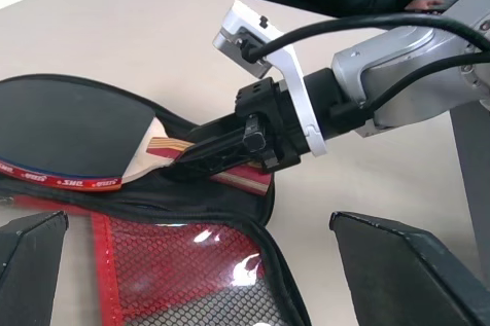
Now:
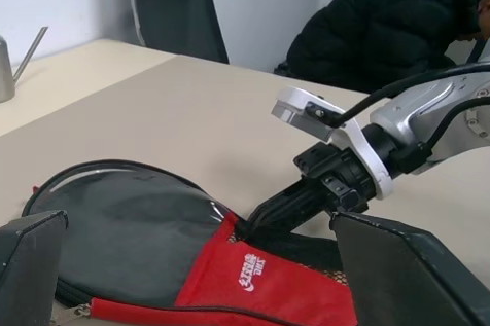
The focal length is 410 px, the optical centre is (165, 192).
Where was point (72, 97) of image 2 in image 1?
[1, 3]
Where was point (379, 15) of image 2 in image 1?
out of view
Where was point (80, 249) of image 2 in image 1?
[11, 152]
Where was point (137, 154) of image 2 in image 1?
[70, 64]
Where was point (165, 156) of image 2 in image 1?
[99, 67]
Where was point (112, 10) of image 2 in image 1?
out of view
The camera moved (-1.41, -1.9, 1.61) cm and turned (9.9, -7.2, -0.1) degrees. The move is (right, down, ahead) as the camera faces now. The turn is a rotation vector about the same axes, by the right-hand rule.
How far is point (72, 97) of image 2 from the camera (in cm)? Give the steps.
Match in image 1: (1, 3)
Lens distortion: small
With the camera's turn undone = (1, 3) rotated by (-9.9, 7.2, 0.1) degrees = (66, 89)
Parallax in y = 89 - 97 = -8 px, too small to triangulate
Depth ≈ 59.2 cm
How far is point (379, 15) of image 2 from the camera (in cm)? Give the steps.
Match in image 1: out of view, so can't triangulate
Depth ≈ 103.7 cm
